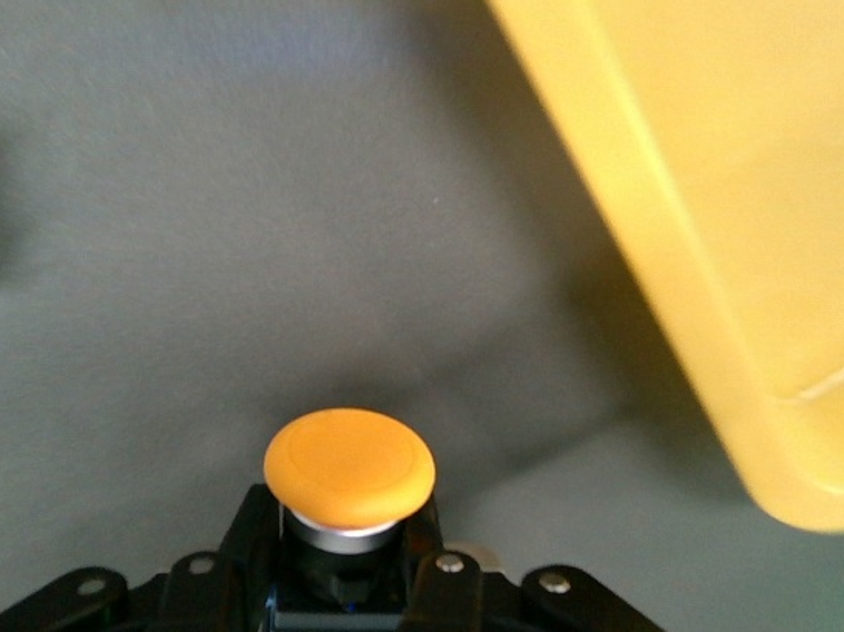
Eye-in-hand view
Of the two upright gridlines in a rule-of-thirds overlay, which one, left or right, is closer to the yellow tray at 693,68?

right

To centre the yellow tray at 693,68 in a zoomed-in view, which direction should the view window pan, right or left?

right

